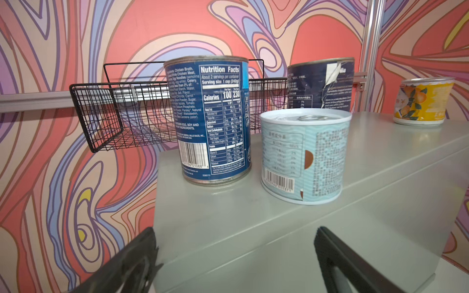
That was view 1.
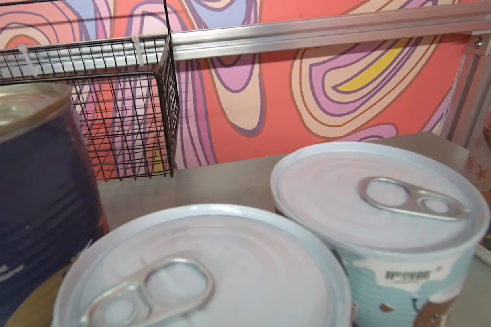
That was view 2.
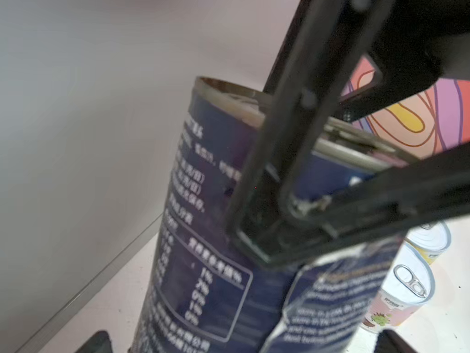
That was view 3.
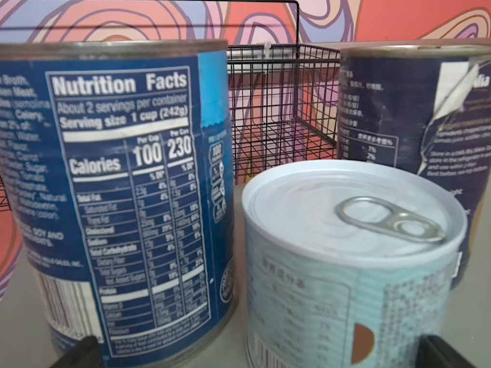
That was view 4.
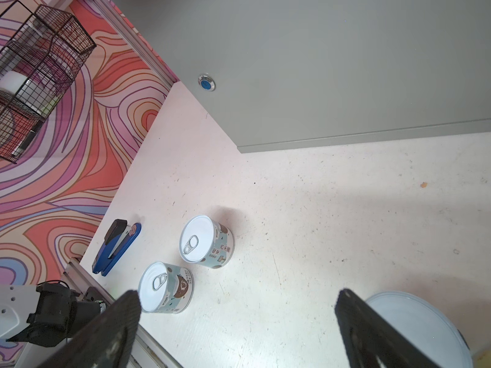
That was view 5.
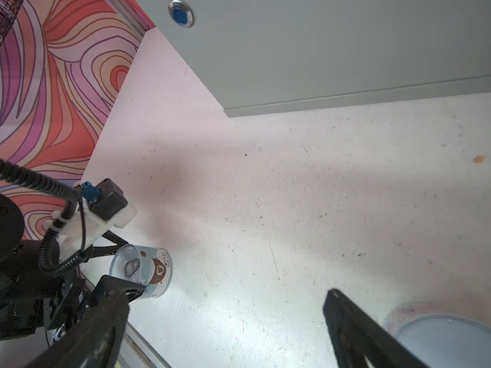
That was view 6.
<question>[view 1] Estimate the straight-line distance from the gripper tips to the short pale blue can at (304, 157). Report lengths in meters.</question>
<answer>0.074 meters</answer>
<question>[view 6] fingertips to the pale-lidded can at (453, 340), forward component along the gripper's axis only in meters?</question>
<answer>0.011 meters</answer>
